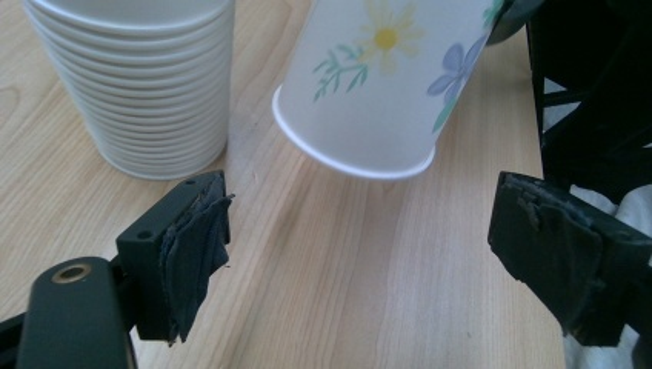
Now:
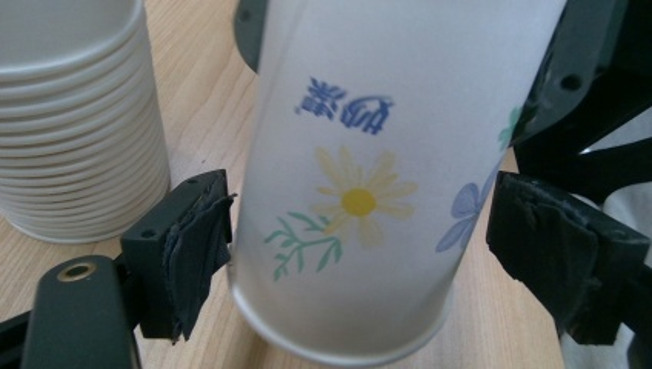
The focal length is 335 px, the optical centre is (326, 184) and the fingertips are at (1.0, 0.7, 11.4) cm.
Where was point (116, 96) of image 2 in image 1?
[205, 58]
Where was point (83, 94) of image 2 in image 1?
[179, 54]
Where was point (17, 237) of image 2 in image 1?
[109, 169]
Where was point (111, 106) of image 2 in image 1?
[201, 66]
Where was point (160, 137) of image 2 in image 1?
[227, 98]
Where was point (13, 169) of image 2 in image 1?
[113, 106]
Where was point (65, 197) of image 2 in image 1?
[151, 137]
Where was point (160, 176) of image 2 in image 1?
[223, 130]
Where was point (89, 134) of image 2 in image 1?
[179, 86]
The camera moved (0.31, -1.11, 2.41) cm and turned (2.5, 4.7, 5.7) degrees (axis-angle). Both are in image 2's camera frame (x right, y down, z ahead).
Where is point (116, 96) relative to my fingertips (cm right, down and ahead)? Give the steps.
In image 1: (205, 58)
Lens distortion: small
With the camera's turn undone = (205, 58) rotated by (-2.5, -4.7, -5.7) degrees = (163, 84)
Shift in x = 163 - 116 = 47 px
Pixels from centre = 163 - 326 = -163 px
Depth = (focal length * move right - pixels from centre * move ahead) / shift = (335 * 0.31 - (-163) * 2.41) / 47 = (103.85 - (-392.83)) / 47 = 496.68 / 47 = 10.6 cm
Right of the camera = (x - centre x) * depth / focal length = (116 - 326) * 10.6 / 335 = -6.6 cm
Down from the camera = (y - centre y) * depth / focal length = (96 - 184) * 10.6 / 335 = -2.8 cm
From the fingertips = (right, down, depth) - fingertips = (-6.6, -2.8, 10.6) - (1.0, 0.7, 11.4) = (-7.6, -3.5, -0.8) cm
Between the fingers? no
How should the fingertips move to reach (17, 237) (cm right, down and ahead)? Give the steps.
In image 1: (109, 169)
Lens distortion: small
With the camera's turn undone = (109, 169) rotated by (-2.5, -4.7, -5.7) degrees = (68, 207)
Shift in x = 68 - 17 = 51 px
Pixels from centre = 68 - 326 = -258 px
Depth = (focal length * move right - pixels from centre * move ahead) / shift = (335 * 0.31 - (-258) * 2.41) / 51 = (103.85 - (-621.78)) / 51 = 725.63 / 51 = 14.2 cm
Right of the camera = (x - centre x) * depth / focal length = (17 - 326) * 14.2 / 335 = -13.1 cm
Down from the camera = (y - centre y) * depth / focal length = (237 - 184) * 14.2 / 335 = 2.2 cm
From the fingertips = (right, down, depth) - fingertips = (-13.1, 2.2, 14.2) - (1.0, 0.7, 11.4) = (-14.1, 1.5, 2.8) cm
Between the fingers? no
